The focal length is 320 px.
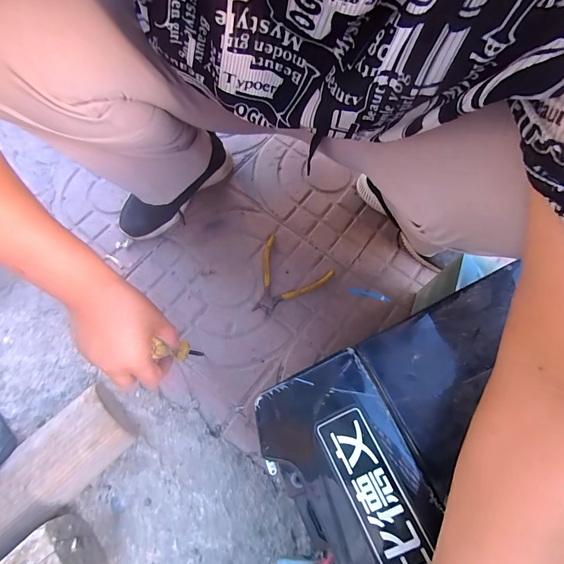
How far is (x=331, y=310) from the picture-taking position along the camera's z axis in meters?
0.539

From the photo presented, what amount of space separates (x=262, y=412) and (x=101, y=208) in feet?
1.676

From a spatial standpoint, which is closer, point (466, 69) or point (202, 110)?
point (466, 69)

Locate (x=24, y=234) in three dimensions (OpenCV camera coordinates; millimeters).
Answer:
(-203, -37, 251)

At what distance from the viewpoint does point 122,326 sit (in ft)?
1.012

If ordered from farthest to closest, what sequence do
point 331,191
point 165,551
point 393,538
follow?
1. point 331,191
2. point 165,551
3. point 393,538

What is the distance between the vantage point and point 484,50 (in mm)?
147

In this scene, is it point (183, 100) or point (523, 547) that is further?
point (183, 100)

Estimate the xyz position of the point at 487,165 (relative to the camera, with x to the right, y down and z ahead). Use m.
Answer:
(0.128, -0.072, 0.198)

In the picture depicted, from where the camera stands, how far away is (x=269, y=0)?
0.611ft

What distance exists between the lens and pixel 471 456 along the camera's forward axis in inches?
9.12

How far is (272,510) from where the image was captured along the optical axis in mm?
424

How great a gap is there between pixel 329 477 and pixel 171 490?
0.239 m

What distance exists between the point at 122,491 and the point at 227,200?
0.488 meters

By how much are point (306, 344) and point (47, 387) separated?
387mm

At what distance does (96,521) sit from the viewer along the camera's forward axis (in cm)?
40.4

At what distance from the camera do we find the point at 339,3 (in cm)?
16.1

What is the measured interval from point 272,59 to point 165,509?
1.652 feet

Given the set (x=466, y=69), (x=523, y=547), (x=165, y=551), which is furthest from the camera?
(x=165, y=551)

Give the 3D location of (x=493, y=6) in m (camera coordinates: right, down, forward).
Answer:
(0.091, -0.118, 0.136)

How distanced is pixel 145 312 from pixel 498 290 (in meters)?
0.359

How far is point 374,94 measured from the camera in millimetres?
196

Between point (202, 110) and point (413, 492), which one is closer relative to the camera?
point (413, 492)
